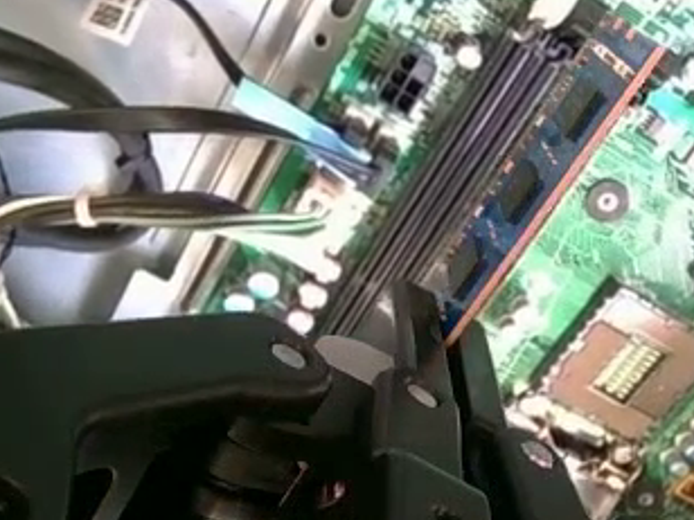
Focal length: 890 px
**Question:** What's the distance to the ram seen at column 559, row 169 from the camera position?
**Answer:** about 0.159 m

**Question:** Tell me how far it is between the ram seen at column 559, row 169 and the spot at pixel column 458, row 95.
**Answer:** about 0.077 m

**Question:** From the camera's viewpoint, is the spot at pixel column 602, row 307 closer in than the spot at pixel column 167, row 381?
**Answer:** nope

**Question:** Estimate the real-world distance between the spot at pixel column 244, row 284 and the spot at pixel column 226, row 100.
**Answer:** about 0.050 m

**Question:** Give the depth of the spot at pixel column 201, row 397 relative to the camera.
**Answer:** about 0.096 m

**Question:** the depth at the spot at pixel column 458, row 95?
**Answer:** about 0.231 m

